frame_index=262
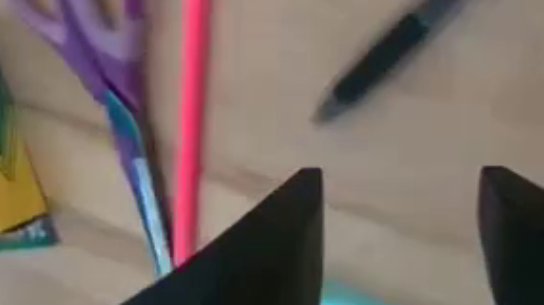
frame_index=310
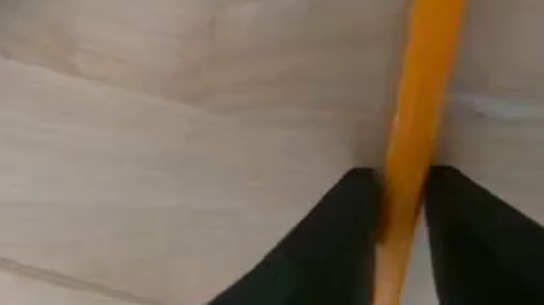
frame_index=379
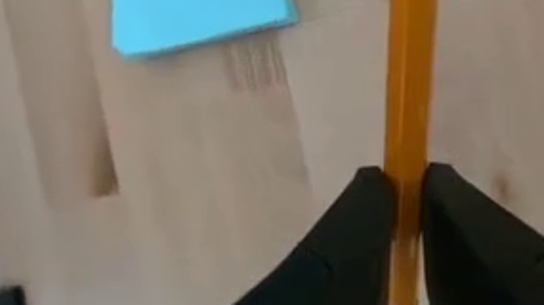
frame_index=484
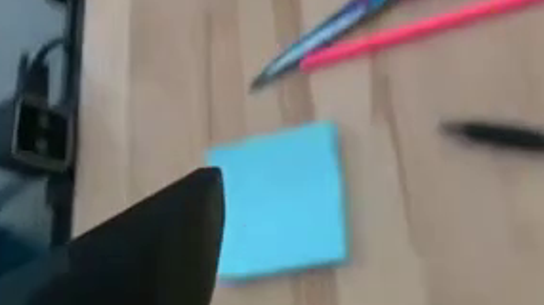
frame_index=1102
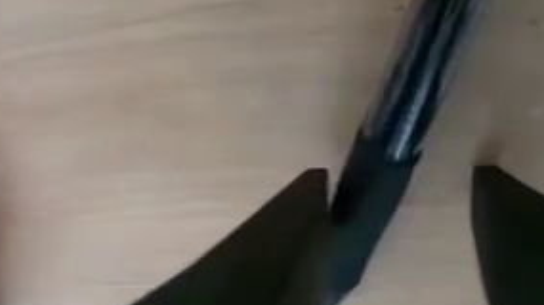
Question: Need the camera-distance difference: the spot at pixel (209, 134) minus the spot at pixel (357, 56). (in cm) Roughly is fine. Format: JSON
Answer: {"answer_cm": 2}

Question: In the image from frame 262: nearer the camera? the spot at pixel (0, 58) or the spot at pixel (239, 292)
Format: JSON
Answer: {"answer": "spot at pixel (239, 292)"}

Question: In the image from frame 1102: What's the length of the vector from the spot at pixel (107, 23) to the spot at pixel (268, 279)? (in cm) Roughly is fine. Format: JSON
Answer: {"answer_cm": 6}

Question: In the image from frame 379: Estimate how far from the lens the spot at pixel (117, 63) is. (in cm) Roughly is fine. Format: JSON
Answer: {"answer_cm": 28}

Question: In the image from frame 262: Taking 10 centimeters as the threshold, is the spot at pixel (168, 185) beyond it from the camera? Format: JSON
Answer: {"answer": true}

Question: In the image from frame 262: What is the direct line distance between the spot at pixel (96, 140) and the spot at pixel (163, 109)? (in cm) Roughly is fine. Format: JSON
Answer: {"answer_cm": 4}

